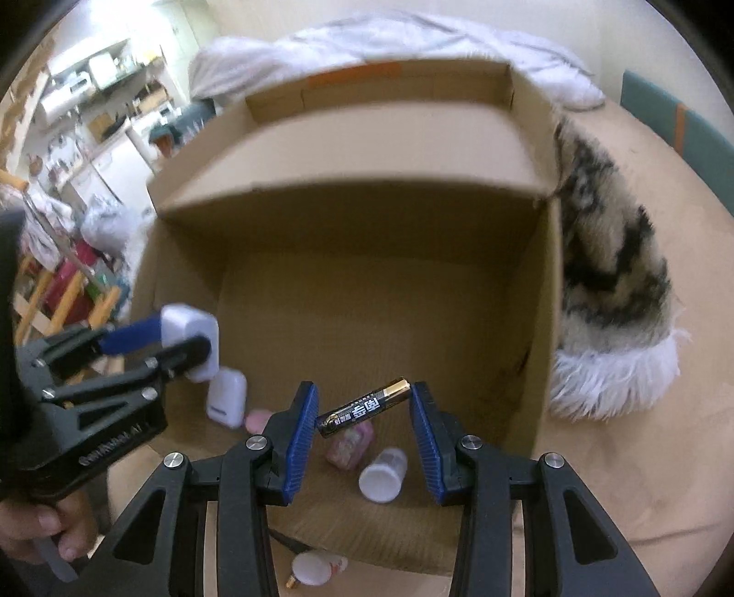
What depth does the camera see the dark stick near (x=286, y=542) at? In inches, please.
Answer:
That's 7 in.
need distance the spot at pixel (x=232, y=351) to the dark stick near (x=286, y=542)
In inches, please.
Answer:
That's roughly 7 in.
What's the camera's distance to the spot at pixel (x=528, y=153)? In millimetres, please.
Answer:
120 mm or so.
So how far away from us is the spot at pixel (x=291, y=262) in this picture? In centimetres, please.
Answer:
Maybe 25 cm.
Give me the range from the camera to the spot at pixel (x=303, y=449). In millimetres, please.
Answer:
Somewhere near 83 mm.
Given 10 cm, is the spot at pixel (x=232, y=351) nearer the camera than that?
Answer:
nope
